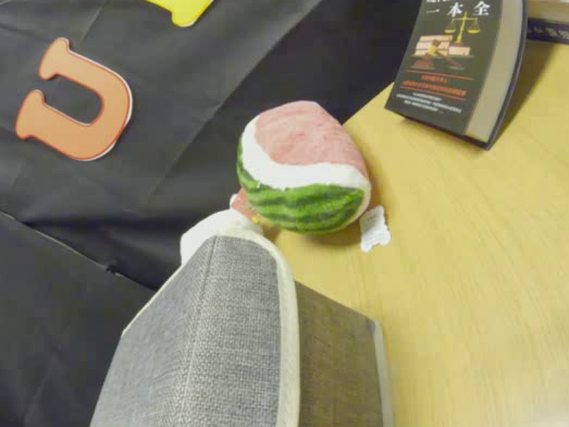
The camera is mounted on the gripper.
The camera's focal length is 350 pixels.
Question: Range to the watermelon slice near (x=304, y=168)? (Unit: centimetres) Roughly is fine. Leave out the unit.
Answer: 40

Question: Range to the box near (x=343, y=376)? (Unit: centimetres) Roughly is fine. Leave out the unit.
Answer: 21

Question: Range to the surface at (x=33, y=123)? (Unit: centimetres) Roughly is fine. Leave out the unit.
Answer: 71

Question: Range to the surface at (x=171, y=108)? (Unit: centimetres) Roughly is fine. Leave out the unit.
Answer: 71

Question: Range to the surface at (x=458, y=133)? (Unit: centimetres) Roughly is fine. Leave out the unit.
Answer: 34

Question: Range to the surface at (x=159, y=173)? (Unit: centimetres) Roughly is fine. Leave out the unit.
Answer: 81

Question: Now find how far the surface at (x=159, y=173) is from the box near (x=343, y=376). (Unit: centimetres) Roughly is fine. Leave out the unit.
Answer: 73

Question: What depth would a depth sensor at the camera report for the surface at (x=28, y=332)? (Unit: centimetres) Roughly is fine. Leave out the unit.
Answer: 68

